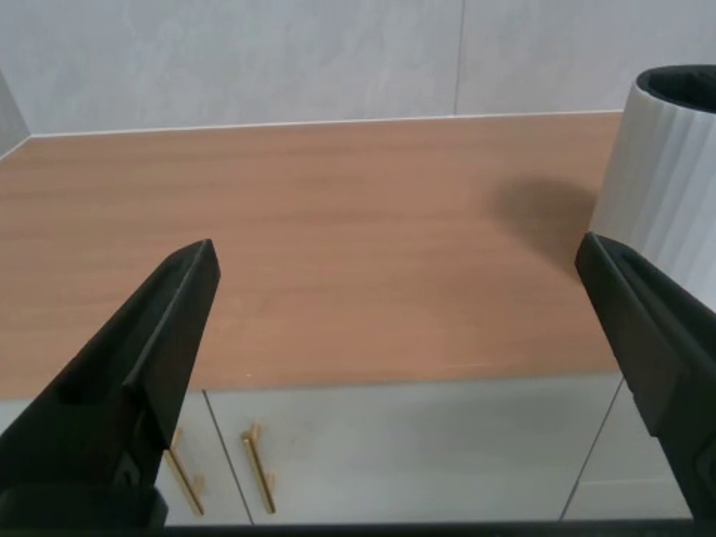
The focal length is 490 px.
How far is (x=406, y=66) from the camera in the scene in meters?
0.853

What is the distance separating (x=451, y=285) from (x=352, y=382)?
0.160 metres

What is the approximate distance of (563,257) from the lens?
550 mm

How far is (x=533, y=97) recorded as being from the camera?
2.941ft

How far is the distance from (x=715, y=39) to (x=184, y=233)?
96.3cm

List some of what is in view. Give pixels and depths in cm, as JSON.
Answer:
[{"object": "holder", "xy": [713, 173], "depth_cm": 36.9}]

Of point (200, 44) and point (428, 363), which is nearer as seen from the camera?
point (428, 363)

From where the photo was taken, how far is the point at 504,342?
1.472ft

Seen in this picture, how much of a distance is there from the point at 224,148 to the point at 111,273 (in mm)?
350

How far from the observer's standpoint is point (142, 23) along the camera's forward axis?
79.0 cm

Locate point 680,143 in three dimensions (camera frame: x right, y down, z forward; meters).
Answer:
(0.255, -0.098, 0.375)

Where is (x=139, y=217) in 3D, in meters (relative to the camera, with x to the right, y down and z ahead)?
(-0.294, -0.069, 0.651)

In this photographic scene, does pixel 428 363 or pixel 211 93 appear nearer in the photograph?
pixel 428 363

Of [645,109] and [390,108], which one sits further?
[390,108]

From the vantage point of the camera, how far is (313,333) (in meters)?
0.465

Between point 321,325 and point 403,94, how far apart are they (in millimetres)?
568

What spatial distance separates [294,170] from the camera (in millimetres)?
749

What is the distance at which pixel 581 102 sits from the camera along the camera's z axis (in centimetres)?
90.5
